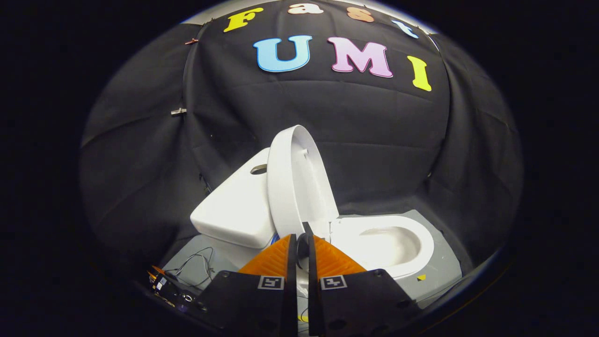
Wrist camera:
Checking: how far is the point at 222,261 from my camera right now? A rough figure will do. Say it as you would aloud.
Answer:
Fifty-seven centimetres.
Depth estimate for the point at 191,248, please. A rough figure will do. Say it as you would aloud.
Answer:
Sixty-two centimetres.
Please verify whether the lens is less than 47 centimetres from the point at 390,102.
Answer:
No.
The point at 215,262 or the point at 426,120, which one's closer?
Answer:
The point at 215,262.
With the point at 286,116 as zero, what's the depth of the point at 351,188? A rough figure will do. Say it as you would aloud.
Answer:
Twenty-one centimetres.
